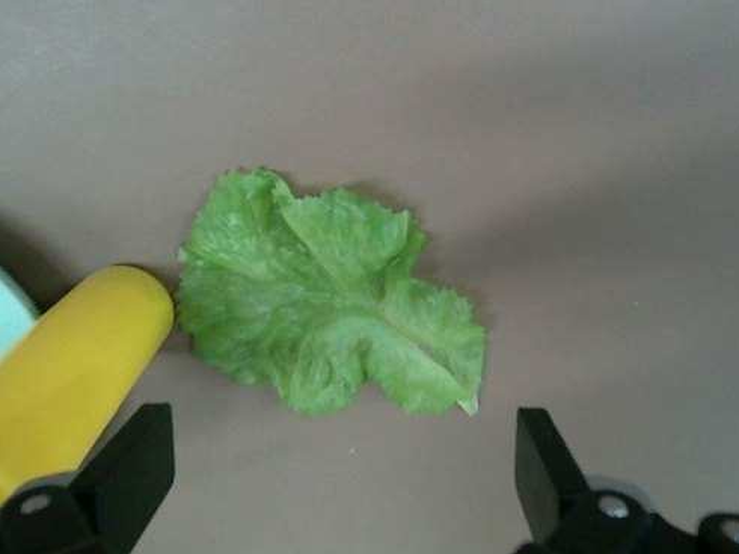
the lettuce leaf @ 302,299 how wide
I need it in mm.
Approx. 106 mm
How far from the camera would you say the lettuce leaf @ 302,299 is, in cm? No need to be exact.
Approx. 28 cm
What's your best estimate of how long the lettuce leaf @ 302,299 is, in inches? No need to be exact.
Approx. 6 in
